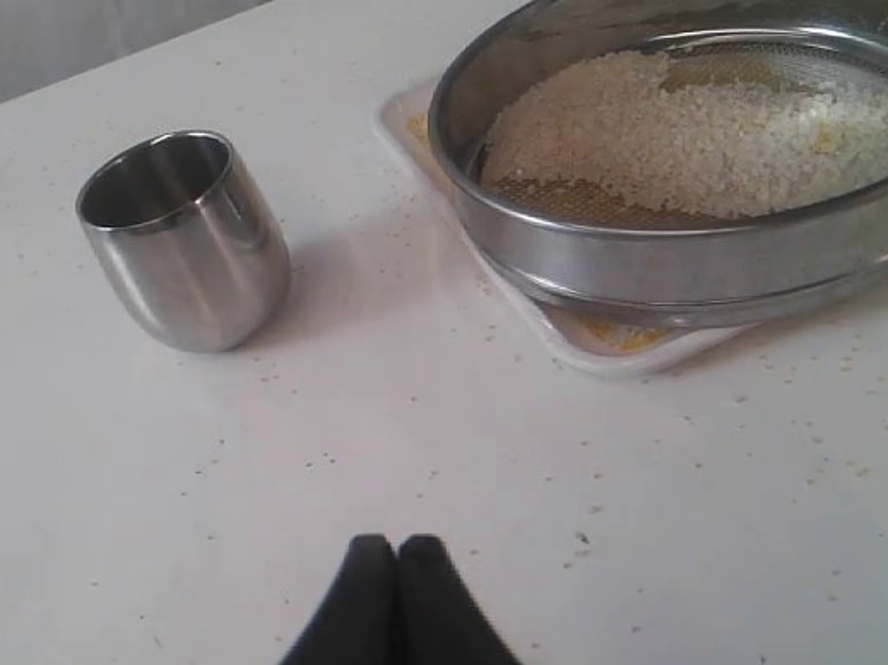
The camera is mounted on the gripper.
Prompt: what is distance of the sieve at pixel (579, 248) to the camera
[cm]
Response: around 27.8 cm

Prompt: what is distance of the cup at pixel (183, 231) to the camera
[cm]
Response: around 31.9 cm

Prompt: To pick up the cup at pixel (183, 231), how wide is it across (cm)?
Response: around 7.0 cm

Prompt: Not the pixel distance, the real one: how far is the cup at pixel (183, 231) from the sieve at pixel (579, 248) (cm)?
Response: around 14.7 cm

